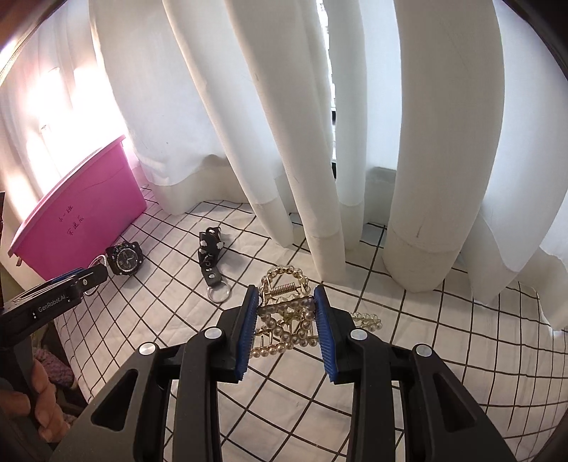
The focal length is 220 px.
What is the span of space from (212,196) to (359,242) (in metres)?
0.28

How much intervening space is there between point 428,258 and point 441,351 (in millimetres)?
98

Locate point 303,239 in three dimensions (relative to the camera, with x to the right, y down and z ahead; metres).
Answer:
(0.024, -0.003, 0.287)

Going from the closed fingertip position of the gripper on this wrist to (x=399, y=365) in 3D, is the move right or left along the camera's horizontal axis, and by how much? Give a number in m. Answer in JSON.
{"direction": "right", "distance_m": 0.040}

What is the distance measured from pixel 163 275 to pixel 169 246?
6.1cm

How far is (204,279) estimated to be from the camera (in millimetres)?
260

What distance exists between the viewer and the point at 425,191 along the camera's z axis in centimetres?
13.6

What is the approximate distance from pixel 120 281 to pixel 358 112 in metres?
0.41

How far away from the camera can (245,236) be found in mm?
311

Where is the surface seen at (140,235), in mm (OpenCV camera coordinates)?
(-289, -14, 367)

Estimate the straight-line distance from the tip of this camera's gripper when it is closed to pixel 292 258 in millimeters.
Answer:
140

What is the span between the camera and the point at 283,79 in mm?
104

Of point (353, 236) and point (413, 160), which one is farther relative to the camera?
point (353, 236)

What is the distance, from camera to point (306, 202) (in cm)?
17.2

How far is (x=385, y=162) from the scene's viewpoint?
221 millimetres

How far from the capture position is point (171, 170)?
32.6cm

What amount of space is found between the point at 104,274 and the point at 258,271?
17.9 cm

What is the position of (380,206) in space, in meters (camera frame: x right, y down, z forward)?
(0.124, -0.046, 0.264)

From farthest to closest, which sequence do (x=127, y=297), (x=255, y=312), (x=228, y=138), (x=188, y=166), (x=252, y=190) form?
1. (x=188, y=166)
2. (x=127, y=297)
3. (x=252, y=190)
4. (x=228, y=138)
5. (x=255, y=312)

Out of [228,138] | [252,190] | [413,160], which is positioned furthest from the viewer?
[252,190]

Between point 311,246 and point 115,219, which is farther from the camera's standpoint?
point 115,219

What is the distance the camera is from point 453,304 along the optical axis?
0.18 metres

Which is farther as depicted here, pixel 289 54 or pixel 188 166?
pixel 188 166

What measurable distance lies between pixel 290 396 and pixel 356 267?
158 mm

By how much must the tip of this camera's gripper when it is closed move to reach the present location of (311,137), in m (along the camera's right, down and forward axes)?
(0.016, -0.106, 0.003)

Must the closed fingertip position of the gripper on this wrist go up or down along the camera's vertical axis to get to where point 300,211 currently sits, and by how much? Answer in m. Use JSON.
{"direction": "up", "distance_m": 0.063}

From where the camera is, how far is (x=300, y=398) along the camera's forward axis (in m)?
0.16
